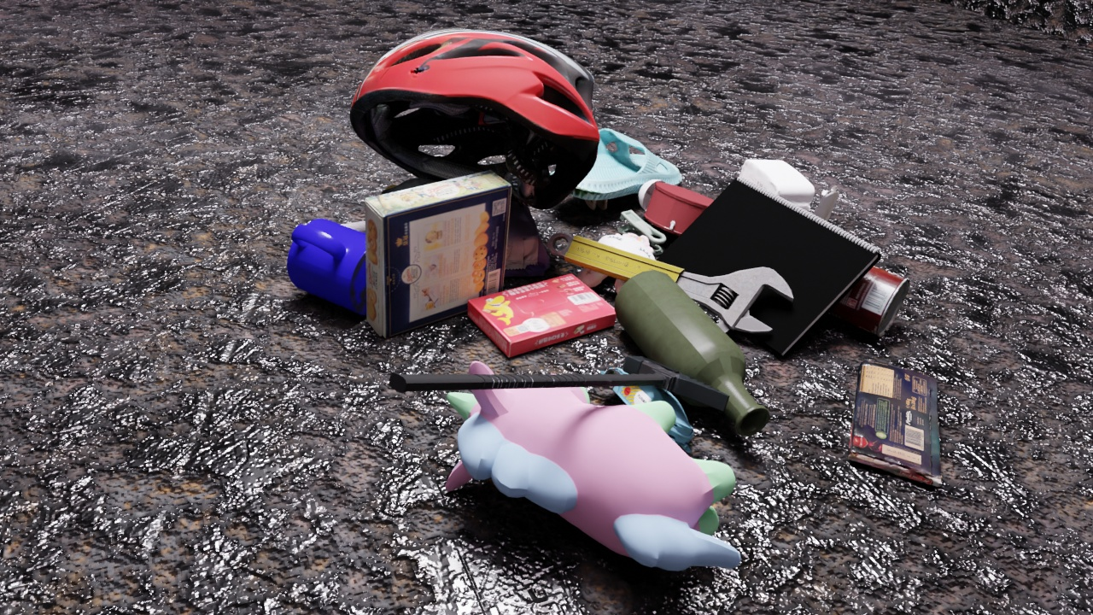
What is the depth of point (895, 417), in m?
0.712
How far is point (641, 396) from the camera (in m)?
0.674
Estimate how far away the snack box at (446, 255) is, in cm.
78.8
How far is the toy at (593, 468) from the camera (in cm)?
57.6
